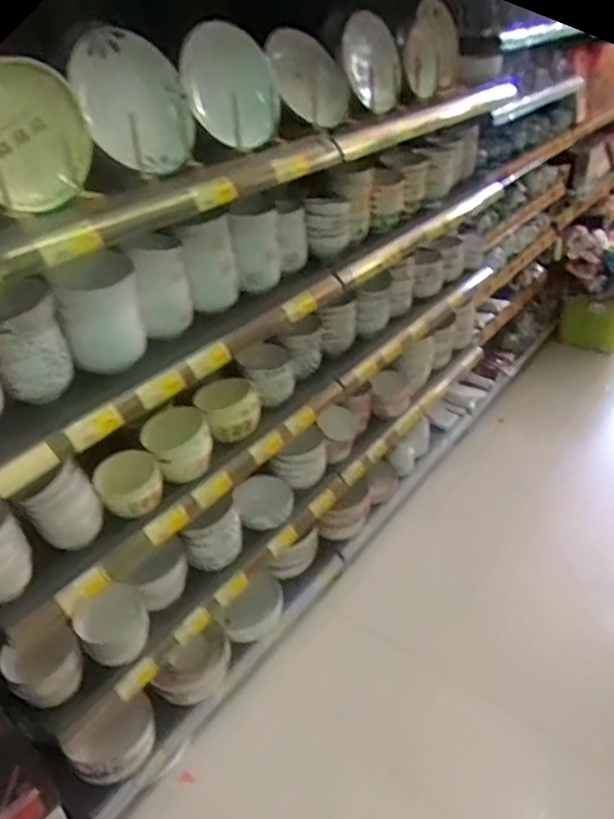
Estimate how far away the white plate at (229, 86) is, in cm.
104.6
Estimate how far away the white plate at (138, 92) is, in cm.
94.3
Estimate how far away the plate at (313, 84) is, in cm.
120.6
